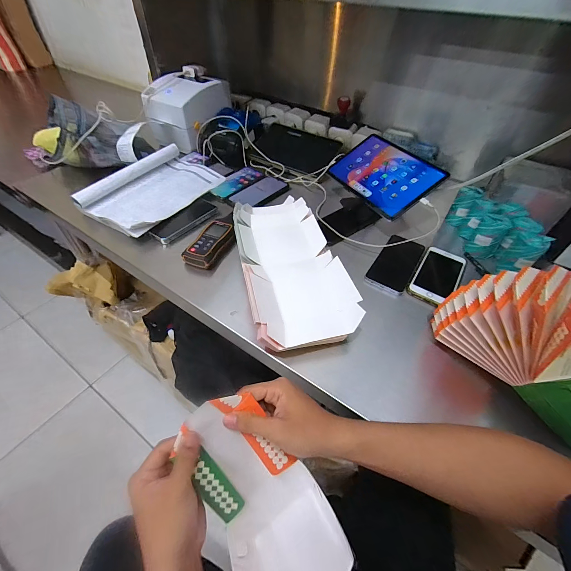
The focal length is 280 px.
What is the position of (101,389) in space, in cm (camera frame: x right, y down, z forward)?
(-78.2, 44.2, 117.9)

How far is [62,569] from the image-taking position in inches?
32.20

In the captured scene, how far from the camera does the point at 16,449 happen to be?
1022mm

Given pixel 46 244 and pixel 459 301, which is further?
pixel 46 244

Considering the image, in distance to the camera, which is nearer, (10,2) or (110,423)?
(110,423)

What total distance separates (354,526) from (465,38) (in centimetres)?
130.0

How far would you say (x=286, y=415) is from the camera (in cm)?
30.6

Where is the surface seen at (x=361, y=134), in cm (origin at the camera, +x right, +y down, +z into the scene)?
(23.6, -47.0, 86.6)

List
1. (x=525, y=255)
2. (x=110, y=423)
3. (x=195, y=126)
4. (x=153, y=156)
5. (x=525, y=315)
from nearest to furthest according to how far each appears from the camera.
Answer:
1. (x=525, y=315)
2. (x=525, y=255)
3. (x=153, y=156)
4. (x=195, y=126)
5. (x=110, y=423)

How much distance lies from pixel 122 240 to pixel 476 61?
1.151 m

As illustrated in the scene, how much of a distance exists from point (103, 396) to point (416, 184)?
1357mm

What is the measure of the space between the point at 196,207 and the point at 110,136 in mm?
331

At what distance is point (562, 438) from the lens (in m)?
0.354

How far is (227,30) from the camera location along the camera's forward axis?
0.976 m

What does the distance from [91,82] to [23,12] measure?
34.4 cm

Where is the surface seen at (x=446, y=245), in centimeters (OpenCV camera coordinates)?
(42.0, -10.4, 72.5)

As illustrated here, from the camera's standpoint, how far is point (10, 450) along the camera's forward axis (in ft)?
3.335

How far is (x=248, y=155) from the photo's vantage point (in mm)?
840

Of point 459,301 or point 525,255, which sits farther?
point 525,255

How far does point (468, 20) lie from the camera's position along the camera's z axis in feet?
2.689

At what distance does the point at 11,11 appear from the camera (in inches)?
53.92

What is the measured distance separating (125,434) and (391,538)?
0.975 meters

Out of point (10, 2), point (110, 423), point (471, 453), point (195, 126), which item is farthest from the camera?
point (10, 2)
